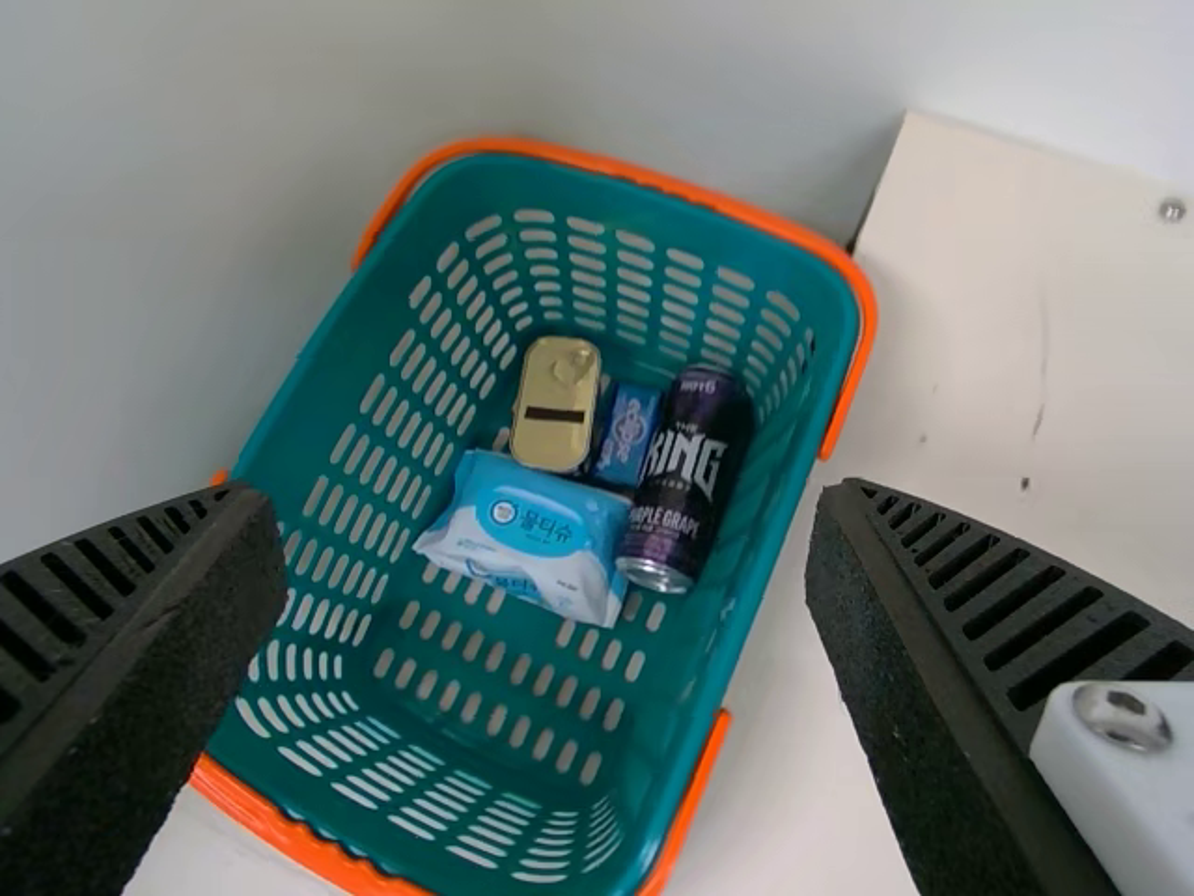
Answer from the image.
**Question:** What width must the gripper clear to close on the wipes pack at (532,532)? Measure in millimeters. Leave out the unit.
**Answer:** 120

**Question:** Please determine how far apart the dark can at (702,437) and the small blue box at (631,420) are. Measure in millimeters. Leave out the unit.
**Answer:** 67

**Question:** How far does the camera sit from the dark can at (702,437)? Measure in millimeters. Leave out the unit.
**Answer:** 496

